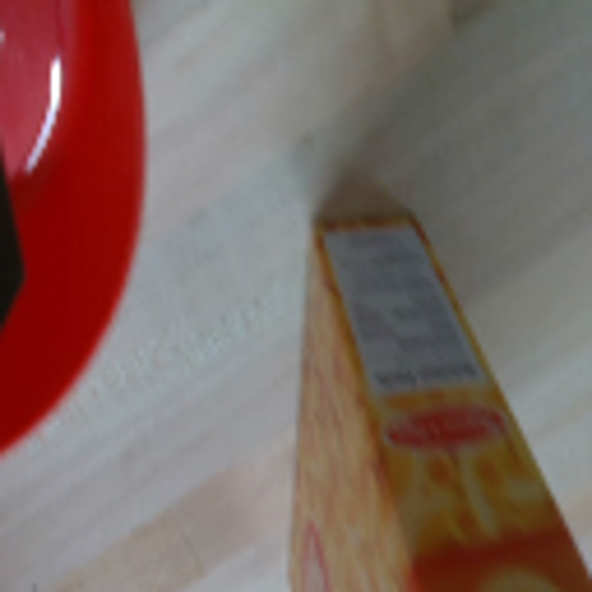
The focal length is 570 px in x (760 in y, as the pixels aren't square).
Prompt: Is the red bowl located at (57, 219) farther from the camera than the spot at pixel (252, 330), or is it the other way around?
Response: the spot at pixel (252, 330)

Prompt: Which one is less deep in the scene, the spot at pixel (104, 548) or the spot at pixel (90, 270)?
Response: the spot at pixel (90, 270)

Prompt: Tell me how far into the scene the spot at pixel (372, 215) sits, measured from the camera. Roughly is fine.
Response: 17 cm

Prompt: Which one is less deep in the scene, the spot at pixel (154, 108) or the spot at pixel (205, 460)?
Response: the spot at pixel (154, 108)

